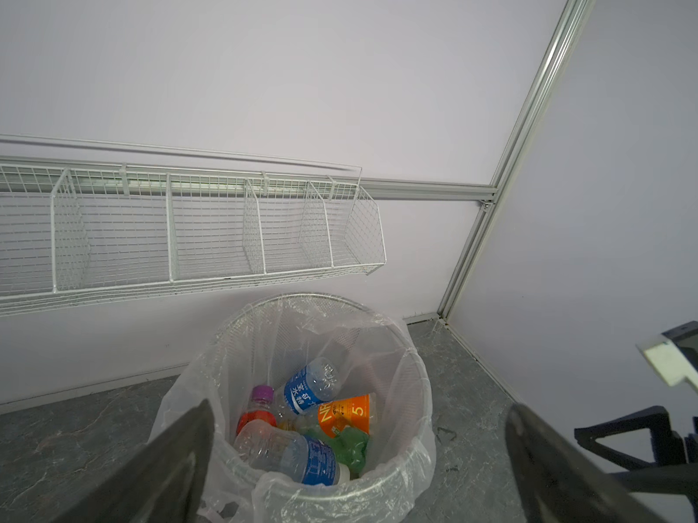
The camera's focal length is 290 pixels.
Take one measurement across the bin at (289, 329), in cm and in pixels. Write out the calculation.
True span ≈ 27.2 cm
Edge pixels: (159, 408), (431, 408)
Span in pixels = 431 − 159 = 272 px
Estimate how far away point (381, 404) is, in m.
0.426
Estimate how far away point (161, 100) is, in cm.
40.7
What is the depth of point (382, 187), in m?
0.630
